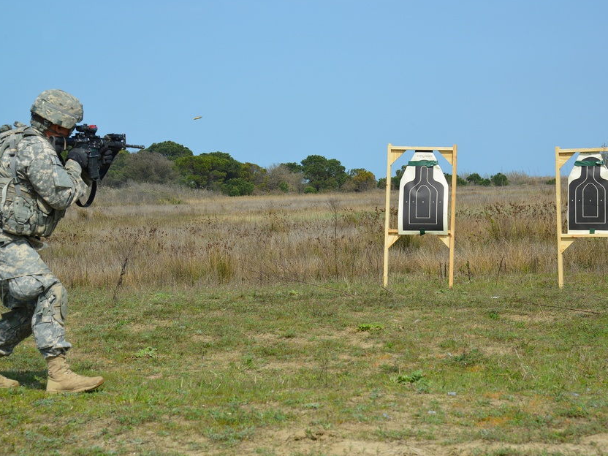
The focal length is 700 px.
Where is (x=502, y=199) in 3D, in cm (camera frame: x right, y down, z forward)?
(666, -94, 2340)

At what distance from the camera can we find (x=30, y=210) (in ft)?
17.6

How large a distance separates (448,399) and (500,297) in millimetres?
4746

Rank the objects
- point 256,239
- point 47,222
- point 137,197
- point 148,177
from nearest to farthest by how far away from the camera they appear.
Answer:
point 47,222 → point 256,239 → point 137,197 → point 148,177

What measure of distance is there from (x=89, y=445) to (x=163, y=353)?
2.93m

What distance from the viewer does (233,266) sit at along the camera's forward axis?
12.8 metres

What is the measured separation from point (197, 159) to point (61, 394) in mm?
44509

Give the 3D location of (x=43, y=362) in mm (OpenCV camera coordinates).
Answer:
(-2566, 1322, 6965)

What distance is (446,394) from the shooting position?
5606 mm

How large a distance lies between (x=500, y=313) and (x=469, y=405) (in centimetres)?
374

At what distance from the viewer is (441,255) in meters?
13.0

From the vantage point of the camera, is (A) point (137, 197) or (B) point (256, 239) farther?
(A) point (137, 197)

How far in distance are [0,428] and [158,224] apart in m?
16.5

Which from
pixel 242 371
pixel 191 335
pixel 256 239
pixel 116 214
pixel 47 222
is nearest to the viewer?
pixel 47 222

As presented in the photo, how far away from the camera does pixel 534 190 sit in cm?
2860

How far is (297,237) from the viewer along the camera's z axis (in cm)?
1479

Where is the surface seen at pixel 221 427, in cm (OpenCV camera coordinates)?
(-56, 137, 481)

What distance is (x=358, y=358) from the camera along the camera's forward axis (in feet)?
22.9

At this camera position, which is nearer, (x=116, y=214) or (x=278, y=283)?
(x=278, y=283)

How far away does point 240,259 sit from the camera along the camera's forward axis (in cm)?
1298

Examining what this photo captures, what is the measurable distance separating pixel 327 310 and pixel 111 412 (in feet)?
14.4

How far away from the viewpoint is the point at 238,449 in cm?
440

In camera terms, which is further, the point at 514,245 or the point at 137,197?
the point at 137,197
